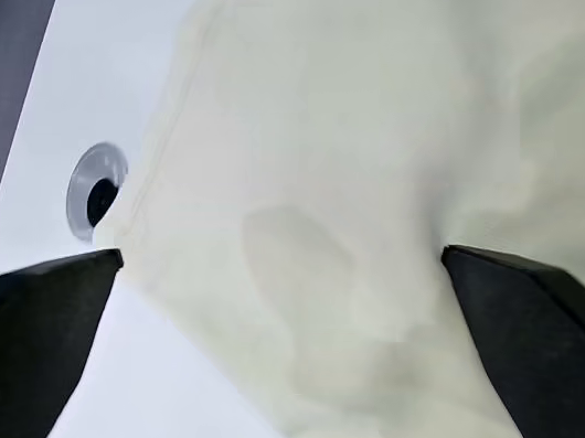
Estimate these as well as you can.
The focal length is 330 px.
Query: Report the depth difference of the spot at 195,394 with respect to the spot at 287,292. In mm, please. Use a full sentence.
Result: Compared with the spot at 287,292, the spot at 195,394 is farther from the lens by 28 mm.
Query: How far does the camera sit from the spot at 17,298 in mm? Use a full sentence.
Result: The camera sees the spot at 17,298 at a depth of 63 mm.
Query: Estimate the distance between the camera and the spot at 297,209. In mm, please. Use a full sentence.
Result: The camera is separated from the spot at 297,209 by 127 mm.
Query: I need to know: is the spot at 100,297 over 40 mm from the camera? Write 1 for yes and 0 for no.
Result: 1
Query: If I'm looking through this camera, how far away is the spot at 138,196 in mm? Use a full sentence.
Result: The camera sees the spot at 138,196 at a depth of 202 mm.
